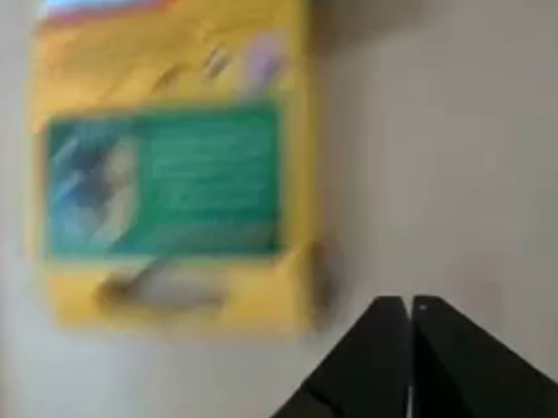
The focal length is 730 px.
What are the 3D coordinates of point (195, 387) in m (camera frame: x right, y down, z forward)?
(-0.018, 0.039, 0.163)

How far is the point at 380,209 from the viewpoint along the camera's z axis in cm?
14.6

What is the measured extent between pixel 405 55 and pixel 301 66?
0.069 ft

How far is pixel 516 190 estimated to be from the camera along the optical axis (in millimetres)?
134

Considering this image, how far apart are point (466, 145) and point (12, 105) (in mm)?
118

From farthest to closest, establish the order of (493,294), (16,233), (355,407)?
(16,233) > (493,294) > (355,407)

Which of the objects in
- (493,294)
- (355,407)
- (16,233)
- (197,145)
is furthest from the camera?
(16,233)

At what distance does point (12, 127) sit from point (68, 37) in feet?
0.11

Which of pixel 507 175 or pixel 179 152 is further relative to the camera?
pixel 179 152

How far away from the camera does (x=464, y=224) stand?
138mm

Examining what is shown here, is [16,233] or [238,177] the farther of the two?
[16,233]

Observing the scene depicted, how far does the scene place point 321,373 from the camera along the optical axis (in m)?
0.08

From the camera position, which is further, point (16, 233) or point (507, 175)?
point (16, 233)

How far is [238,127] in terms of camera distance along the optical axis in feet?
0.49

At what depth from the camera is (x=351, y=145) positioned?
0.490 ft

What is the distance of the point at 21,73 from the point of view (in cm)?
19.2

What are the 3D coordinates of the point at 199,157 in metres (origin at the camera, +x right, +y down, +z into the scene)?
(-0.016, -0.011, 0.154)

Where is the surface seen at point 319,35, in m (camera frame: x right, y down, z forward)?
(0.009, -0.037, 0.154)

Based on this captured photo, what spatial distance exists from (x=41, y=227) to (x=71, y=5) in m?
0.05

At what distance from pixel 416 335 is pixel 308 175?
64mm

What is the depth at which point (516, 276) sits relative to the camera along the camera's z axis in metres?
0.13

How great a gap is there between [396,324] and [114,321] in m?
0.10

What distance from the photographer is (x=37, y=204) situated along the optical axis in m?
0.17
